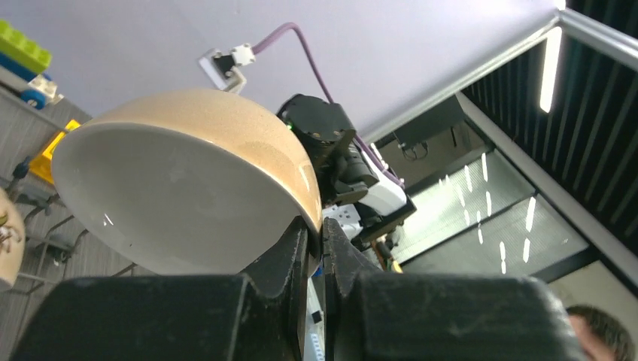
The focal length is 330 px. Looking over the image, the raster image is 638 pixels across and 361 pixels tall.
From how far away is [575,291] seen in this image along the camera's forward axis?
2.955 metres

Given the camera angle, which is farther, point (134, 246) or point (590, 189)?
point (590, 189)

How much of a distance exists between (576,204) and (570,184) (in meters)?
0.218

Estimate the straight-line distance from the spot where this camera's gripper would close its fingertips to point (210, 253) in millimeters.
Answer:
77

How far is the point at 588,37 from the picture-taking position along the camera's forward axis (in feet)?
2.323

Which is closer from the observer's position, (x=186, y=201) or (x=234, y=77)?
(x=186, y=201)

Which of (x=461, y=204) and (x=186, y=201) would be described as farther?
(x=461, y=204)

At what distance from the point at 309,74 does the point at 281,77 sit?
0.060 meters

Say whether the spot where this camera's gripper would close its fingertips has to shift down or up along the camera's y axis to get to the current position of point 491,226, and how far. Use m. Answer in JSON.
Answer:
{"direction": "down", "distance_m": 0.443}

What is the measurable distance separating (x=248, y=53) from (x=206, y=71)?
0.145 feet

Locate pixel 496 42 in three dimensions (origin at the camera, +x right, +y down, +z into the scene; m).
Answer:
(0.424, -0.334, 0.766)

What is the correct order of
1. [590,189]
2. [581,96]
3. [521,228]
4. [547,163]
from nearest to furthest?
1. [581,96]
2. [590,189]
3. [547,163]
4. [521,228]

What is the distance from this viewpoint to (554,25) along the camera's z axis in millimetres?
741

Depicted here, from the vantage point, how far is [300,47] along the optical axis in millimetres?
629

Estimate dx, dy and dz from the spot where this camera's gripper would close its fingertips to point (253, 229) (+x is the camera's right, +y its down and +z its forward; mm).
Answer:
(-36, 10, 40)

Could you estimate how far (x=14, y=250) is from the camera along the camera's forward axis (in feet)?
0.753

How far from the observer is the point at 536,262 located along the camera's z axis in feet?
10.479

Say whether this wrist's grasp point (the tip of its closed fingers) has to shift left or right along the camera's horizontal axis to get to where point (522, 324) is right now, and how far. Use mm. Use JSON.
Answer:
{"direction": "right", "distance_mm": 22}

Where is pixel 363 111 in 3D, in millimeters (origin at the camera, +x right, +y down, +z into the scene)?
(108, -173, 793)

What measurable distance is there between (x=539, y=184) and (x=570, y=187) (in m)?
0.249

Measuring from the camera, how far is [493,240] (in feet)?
11.136

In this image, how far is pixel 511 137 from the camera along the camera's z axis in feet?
11.066

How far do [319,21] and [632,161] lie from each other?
9.043 feet

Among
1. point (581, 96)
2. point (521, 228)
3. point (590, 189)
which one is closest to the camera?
point (581, 96)

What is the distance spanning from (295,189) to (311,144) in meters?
0.177

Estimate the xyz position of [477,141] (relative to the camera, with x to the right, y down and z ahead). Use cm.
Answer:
(179.2, -46.2, 365.5)

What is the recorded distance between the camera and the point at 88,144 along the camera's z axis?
0.429 ft
